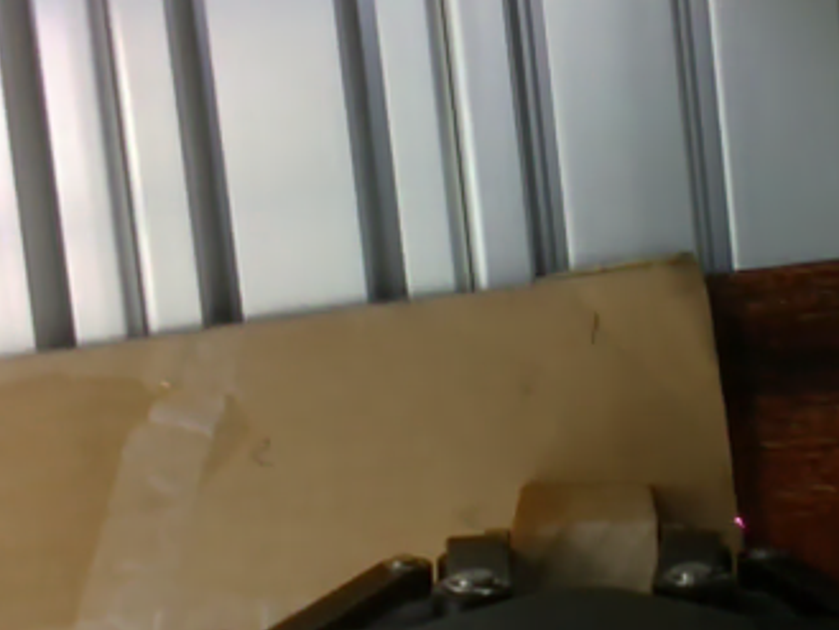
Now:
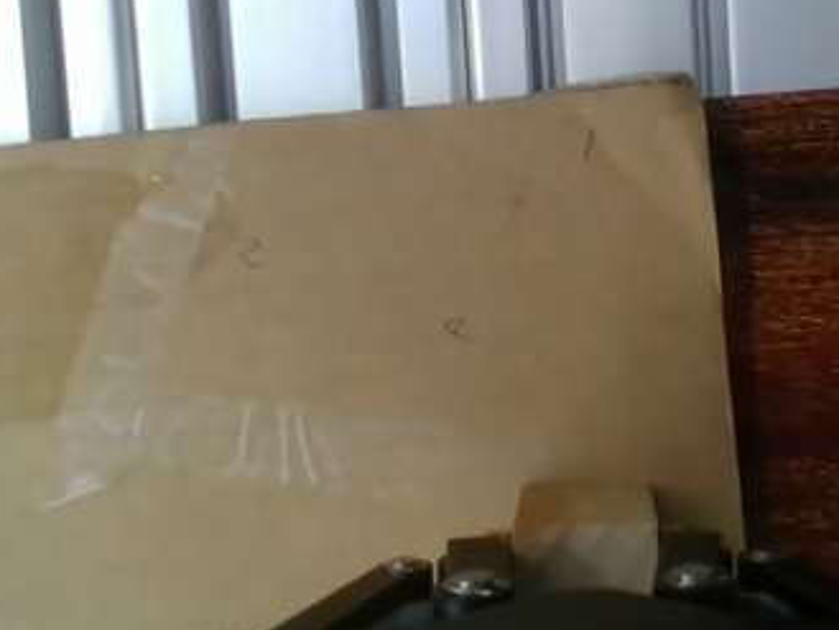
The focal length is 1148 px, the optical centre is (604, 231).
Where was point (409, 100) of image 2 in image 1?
[413, 288]
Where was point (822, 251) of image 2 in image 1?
[830, 420]
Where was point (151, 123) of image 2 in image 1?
[155, 321]
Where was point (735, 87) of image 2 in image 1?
[736, 259]
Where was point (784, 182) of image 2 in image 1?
[789, 353]
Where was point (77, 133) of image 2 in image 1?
[82, 336]
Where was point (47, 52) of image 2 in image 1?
[49, 256]
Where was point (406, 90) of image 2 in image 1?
[410, 278]
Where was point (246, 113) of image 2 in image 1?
[250, 307]
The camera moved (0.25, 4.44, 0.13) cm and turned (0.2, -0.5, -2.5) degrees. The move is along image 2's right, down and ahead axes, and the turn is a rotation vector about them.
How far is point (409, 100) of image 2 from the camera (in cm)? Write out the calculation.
In image 1: (413, 288)
Lens distortion: small
With the camera's turn undone = (413, 288) rotated by (-0.2, 0.5, 2.5) degrees = (421, 284)
Shift in y = 284 - 100 = 184 px
Pixels from centre = 284 - 231 = 53 px
Depth = (focal length · move down - pixels from centre · move ahead) / shift = (1148 · 4.44 - 53 · 0.13) / 184 = (5097.12 - 6.89) / 184 = 5090.23 / 184 = 27.7 cm
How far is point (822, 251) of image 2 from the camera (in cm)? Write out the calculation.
In image 1: (830, 420)
Lens distortion: small
With the camera's turn undone = (830, 420) rotated by (-0.2, 0.5, 2.5) degrees = (832, 434)
Shift in y = 434 - 251 = 183 px
Pixels from centre = 434 - 231 = 203 px
Depth = (focal length · move down - pixels from centre · move ahead) / shift = (1148 · 4.44 - 203 · 0.13) / 183 = (5097.12 - 26.39) / 183 = 5070.73 / 183 = 27.7 cm
